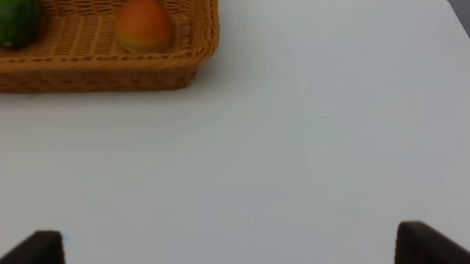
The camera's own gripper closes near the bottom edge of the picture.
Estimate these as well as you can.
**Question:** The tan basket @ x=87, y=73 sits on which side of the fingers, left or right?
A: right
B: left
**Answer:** B

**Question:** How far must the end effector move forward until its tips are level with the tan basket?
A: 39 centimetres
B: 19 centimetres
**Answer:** A

